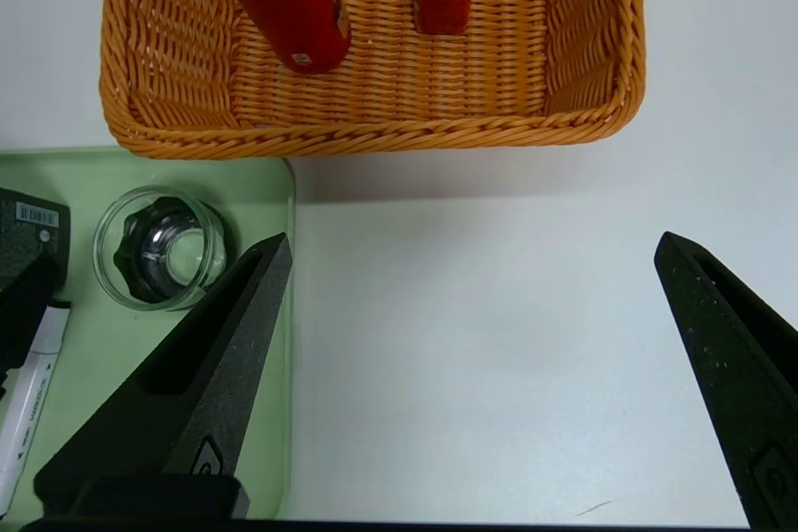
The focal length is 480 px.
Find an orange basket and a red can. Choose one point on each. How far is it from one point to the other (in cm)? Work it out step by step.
Orange basket: at (530, 82), depth ~ 33.3 cm
Red can: at (303, 24), depth ~ 27.9 cm
Gap in the image plane ~ 14.4 cm
Depth gap = 33.3 - 27.9 = 5.4 cm
Distance = sqrt(gap in the image plane**2 + depth gap**2) = sqrt(14.4**2 + 5.4**2) = 15.4 cm
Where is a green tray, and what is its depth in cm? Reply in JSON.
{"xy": [83, 178], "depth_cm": 35.5}
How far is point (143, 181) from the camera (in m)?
0.353
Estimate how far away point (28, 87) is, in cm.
37.0
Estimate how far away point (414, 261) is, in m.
0.338
